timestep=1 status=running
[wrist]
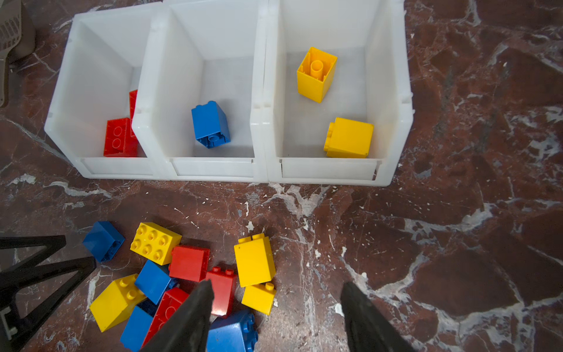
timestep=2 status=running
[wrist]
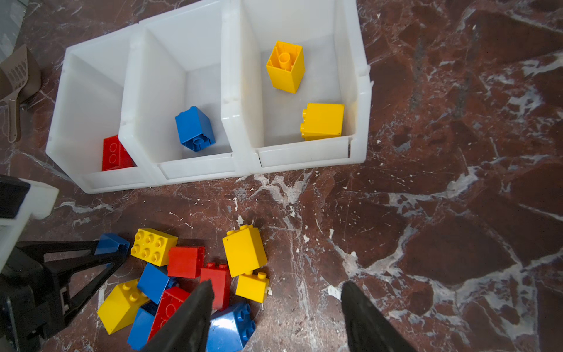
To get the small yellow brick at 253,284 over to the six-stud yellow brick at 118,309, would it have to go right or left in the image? left
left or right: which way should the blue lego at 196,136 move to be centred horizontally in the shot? right
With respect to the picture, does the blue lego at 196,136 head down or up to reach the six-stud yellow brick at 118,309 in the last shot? down
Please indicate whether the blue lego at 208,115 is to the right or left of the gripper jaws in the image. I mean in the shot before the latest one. left
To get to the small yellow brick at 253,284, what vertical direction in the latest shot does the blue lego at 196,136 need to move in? down
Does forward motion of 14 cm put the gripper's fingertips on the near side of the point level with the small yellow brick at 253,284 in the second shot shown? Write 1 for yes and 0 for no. 0
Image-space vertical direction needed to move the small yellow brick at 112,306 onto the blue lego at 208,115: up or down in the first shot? up
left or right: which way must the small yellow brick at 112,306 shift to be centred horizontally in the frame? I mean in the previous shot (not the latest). right
